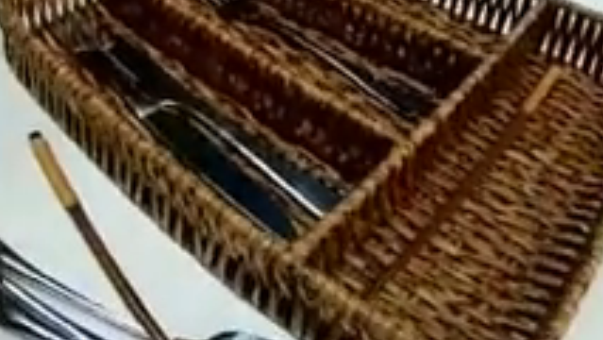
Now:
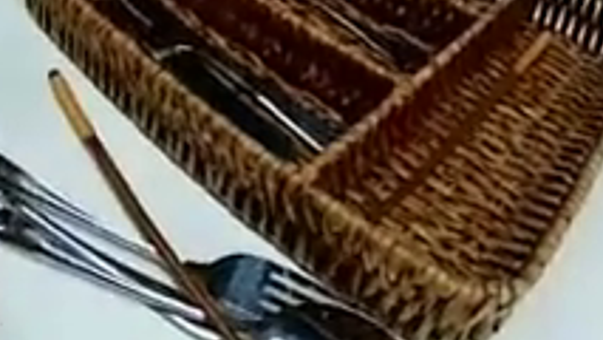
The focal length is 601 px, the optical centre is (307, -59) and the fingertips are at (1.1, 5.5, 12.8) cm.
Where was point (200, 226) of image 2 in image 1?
[190, 302]
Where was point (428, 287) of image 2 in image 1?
out of view
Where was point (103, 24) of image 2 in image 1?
[79, 85]
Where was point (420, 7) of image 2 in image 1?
[420, 48]
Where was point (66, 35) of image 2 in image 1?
[46, 93]
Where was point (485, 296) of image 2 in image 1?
out of view
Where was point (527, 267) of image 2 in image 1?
out of view
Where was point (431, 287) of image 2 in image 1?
out of view
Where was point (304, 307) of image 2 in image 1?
out of view
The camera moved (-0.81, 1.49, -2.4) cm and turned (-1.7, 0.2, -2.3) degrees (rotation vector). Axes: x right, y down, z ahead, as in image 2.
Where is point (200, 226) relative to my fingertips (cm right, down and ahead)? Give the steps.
In image 1: (190, 302)
Lens distortion: too large to triangulate
Depth by eye ≈ 25.2 cm
Right of the camera ≈ -4.9 cm
Down from the camera ≈ 13.2 cm
From the fingertips = (right, down, depth) - fingertips = (-4.9, 13.2, 25.2) - (1.1, 5.5, 12.8) = (-6.0, 7.7, 12.4) cm
Would the fingertips close on that exact spot? no
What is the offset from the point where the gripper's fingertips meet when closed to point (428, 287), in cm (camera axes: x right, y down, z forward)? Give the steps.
In image 1: out of view, so can't triangulate
Depth by eye ≈ 18.6 cm
Right of the camera ≈ 4.3 cm
Down from the camera ≈ 12.4 cm
From the fingertips = (right, down, depth) - fingertips = (4.3, 12.4, 18.6) - (1.1, 5.5, 12.8) = (3.2, 6.9, 5.8) cm
Would the fingertips close on that exact spot? no
